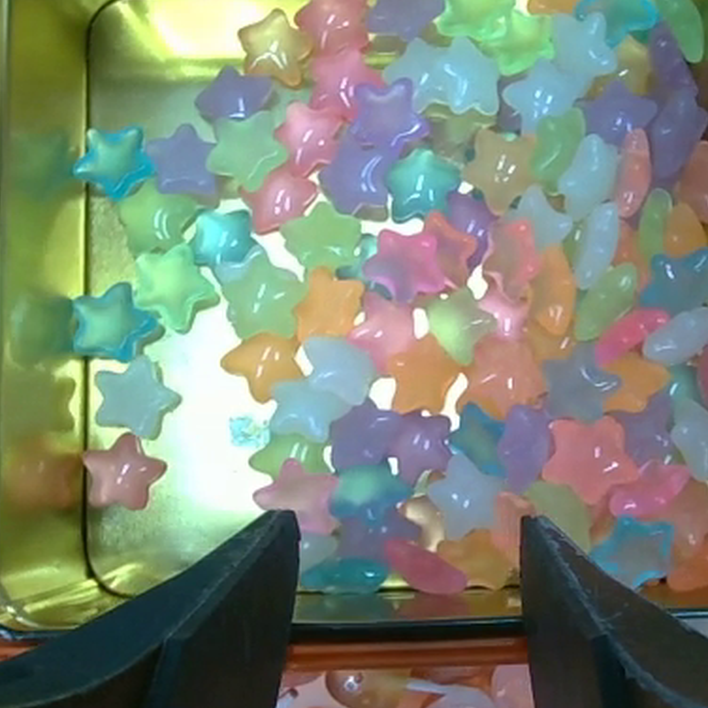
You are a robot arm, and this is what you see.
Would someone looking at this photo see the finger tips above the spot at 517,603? yes
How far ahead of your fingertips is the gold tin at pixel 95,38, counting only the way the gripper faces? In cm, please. 13.5 cm
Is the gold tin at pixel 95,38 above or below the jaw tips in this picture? above
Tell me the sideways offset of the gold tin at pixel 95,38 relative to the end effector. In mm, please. left: 91 mm
